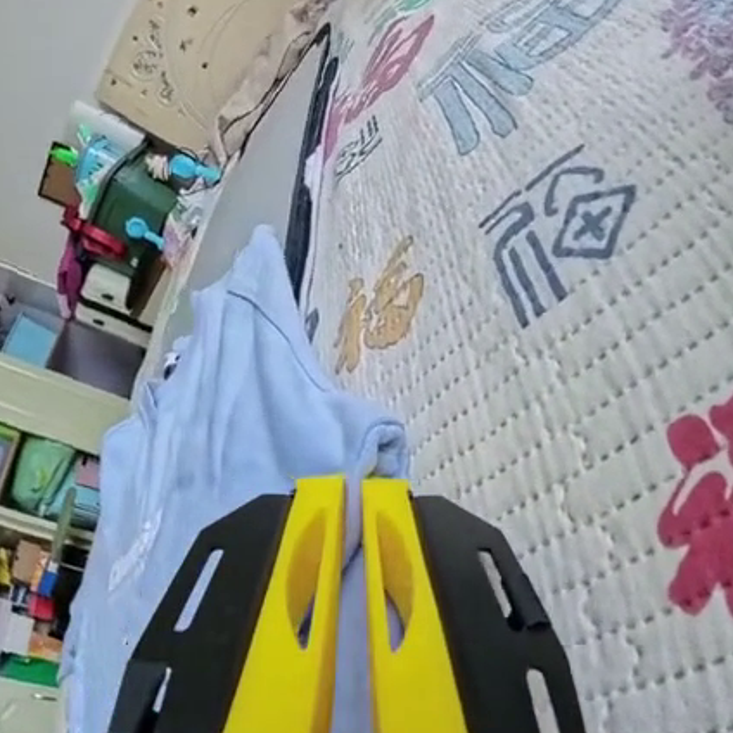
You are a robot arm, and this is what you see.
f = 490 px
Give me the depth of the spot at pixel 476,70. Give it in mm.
Depth: 299mm.
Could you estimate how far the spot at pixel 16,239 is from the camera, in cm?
That's 239.2cm.
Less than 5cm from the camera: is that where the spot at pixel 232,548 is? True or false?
false
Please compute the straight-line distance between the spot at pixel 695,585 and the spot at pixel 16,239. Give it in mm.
Roughly 3195mm in a straight line.
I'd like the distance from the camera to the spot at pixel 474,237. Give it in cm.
About 21.6cm from the camera.
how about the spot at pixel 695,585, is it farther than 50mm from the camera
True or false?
true
